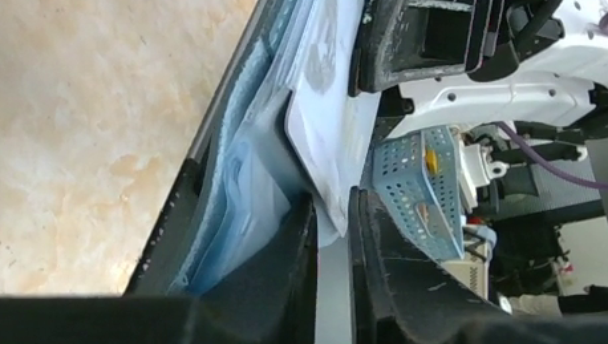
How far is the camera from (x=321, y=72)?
0.13 metres

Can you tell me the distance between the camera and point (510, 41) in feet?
1.06

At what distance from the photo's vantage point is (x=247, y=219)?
10.5 cm

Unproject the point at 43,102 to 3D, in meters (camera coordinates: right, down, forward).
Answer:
(-0.148, -0.040, 0.334)

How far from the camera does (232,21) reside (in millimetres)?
576

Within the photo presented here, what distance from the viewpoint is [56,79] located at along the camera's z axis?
34.7 cm

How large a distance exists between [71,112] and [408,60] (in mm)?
239

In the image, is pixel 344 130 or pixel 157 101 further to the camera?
pixel 157 101

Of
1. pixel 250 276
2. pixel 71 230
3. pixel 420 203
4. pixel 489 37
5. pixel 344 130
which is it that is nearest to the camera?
pixel 250 276

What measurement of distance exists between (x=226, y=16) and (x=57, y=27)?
9.17 inches

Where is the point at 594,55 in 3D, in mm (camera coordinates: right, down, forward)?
(212, -85, 399)

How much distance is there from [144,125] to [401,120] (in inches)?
7.74

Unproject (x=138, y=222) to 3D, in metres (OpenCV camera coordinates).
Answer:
(-0.108, 0.032, 0.387)

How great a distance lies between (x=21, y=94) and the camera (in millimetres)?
322

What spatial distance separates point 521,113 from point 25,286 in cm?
40.0

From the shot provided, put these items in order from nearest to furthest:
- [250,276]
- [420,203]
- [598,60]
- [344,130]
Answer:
[250,276]
[344,130]
[598,60]
[420,203]

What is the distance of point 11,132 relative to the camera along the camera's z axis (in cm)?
31.2

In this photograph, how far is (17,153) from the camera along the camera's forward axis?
31.2 centimetres

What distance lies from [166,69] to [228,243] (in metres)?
0.38

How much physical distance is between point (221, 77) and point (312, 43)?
0.42 m

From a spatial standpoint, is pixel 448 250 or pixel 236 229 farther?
pixel 448 250

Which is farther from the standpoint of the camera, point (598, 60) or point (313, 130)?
point (598, 60)

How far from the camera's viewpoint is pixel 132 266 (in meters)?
0.37
